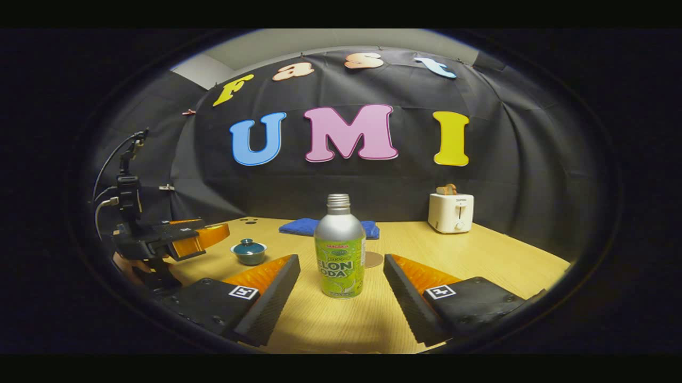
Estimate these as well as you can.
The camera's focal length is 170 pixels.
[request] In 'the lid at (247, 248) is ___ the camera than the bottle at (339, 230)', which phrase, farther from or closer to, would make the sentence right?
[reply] farther from
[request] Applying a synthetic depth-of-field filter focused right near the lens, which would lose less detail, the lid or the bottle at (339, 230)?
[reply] the bottle
